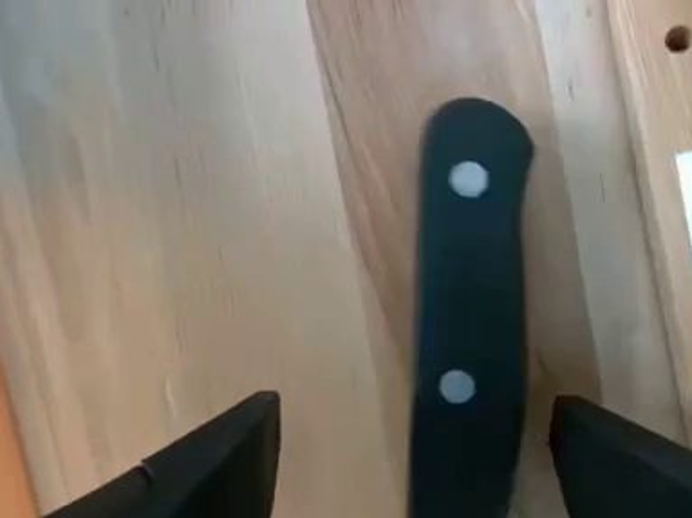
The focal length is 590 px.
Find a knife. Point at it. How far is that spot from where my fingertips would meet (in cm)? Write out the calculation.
Where the fingertips would meet: pixel (419, 433), depth: about 11.0 cm
Knife: pixel (476, 147), depth: about 9.7 cm
Ahead = object depth - fingertip depth = 9.7 - 11.0 = -1.3 cm
Right of the fingertips: about 0.8 cm
Down from the fingertips: about -4.9 cm
Distance = sqrt(ahead^2 + right^2 + down^2) = sqrt((-1.3)^2 + 0.8^2 + (-4.9)^2) = 5.1 cm
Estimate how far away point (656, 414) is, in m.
0.115
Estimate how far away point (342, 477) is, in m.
0.126
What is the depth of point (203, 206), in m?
0.128
